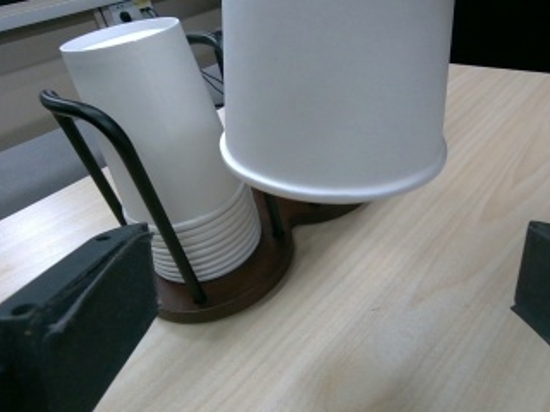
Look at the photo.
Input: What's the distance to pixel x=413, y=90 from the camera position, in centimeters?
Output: 9.2 centimeters
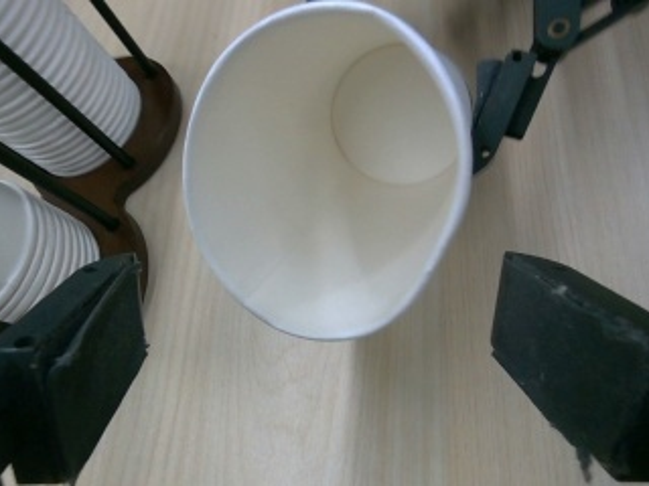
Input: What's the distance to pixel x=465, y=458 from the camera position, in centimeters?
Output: 15.6 centimeters
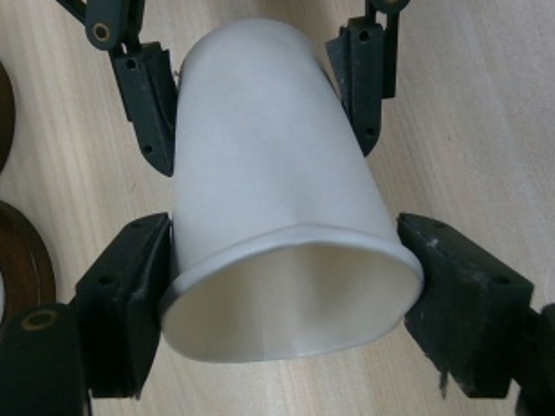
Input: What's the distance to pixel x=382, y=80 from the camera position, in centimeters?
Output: 11.1 centimeters
